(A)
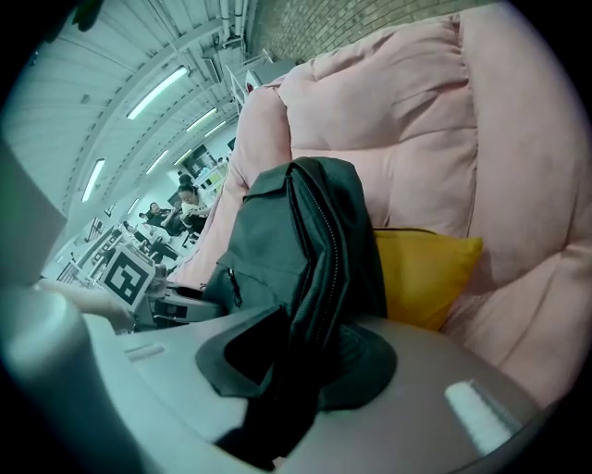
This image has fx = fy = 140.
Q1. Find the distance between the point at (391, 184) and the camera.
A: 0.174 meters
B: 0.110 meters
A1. A: 0.174 meters

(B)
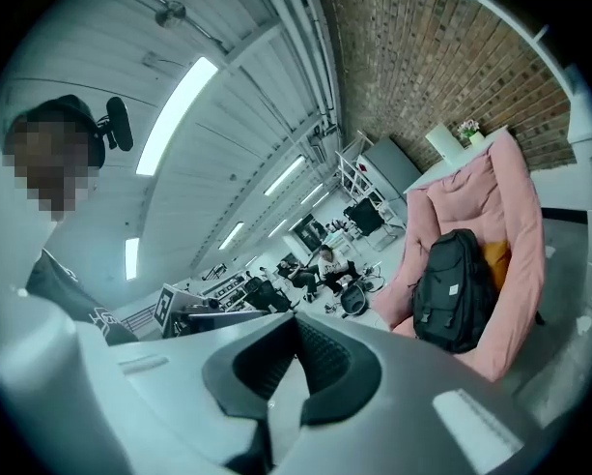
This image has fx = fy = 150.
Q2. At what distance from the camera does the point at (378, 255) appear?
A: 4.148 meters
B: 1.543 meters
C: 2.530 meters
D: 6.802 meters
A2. C: 2.530 meters

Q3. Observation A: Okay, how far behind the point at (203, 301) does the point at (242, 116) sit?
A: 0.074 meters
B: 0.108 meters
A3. B: 0.108 meters

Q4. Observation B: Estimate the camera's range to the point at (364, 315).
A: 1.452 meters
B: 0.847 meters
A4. A: 1.452 meters

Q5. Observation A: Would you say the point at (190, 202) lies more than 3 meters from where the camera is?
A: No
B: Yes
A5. A: No

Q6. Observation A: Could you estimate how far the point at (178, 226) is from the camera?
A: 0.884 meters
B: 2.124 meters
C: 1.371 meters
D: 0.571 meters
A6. B: 2.124 meters

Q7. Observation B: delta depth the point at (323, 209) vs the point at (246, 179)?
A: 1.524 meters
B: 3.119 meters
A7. A: 1.524 meters

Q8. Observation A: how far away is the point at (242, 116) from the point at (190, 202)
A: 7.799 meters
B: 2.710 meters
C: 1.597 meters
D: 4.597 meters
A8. C: 1.597 meters

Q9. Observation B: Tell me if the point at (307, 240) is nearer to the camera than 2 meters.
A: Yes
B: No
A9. B: No

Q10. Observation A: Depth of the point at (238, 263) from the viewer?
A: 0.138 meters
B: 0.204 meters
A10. B: 0.204 meters

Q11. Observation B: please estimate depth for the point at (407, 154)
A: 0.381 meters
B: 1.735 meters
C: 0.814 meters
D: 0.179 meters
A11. B: 1.735 meters

